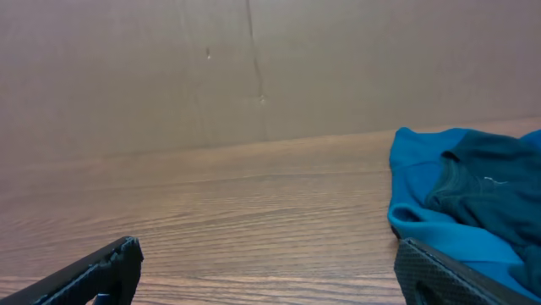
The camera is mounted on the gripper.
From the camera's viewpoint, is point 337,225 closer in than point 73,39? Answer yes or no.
Yes

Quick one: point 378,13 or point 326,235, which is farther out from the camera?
point 378,13

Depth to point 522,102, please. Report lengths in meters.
0.556

